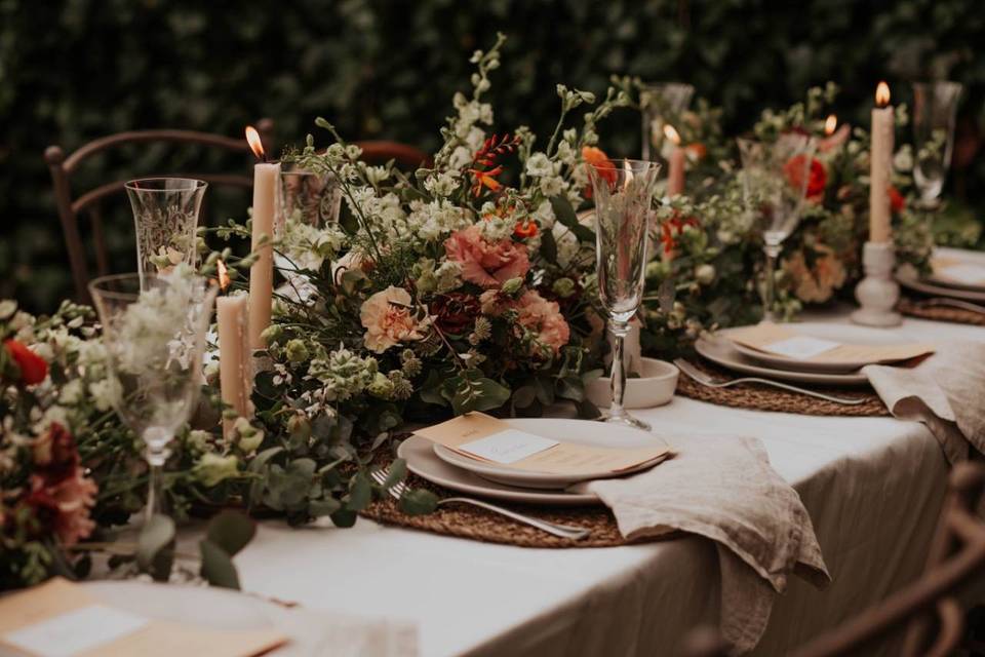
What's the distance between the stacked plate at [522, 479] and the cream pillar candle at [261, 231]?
0.34 m
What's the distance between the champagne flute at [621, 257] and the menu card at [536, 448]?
0.21 m
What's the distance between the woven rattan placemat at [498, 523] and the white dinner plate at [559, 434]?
0.19 m
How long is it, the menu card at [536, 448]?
0.22 m
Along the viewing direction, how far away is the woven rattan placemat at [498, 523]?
1.61 m
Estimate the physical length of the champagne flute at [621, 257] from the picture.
0.25 m
